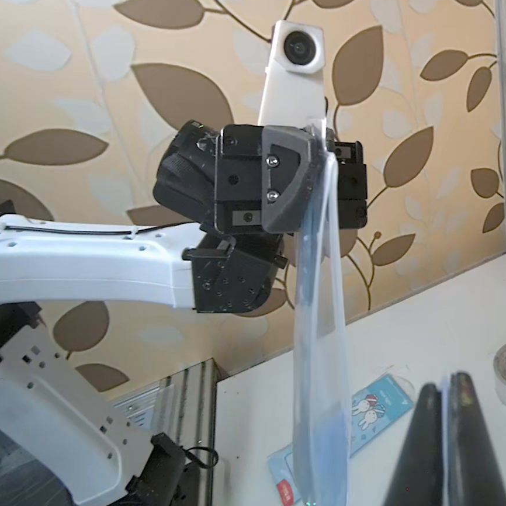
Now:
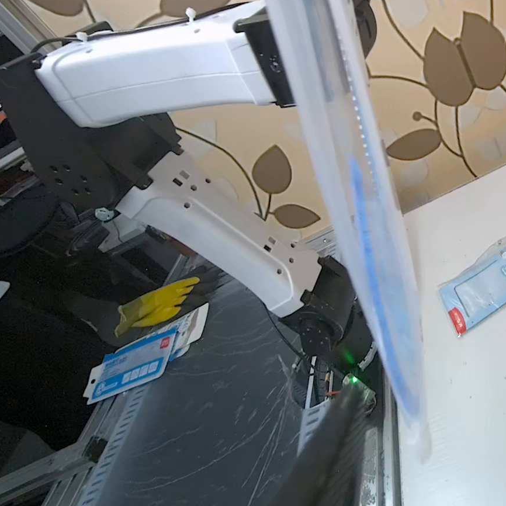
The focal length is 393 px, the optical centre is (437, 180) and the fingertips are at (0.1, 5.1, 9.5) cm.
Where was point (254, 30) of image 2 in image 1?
[199, 261]
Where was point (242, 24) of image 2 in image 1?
[191, 254]
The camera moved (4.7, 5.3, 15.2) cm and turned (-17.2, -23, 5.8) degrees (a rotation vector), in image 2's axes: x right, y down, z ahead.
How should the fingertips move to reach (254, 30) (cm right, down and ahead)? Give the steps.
Match in image 1: (199, 261)
Lens distortion: small, but non-square pixels can throw off triangulation
Estimated depth ≈ 26.3 cm
Right of the camera ≈ -12.3 cm
Down from the camera ≈ -9.4 cm
Offset = (right, down, depth) − fingertips = (-12.3, -9.4, 26.3) − (0.1, 5.1, 9.5) = (-12.4, -14.5, 16.8) cm
Between the fingers? no
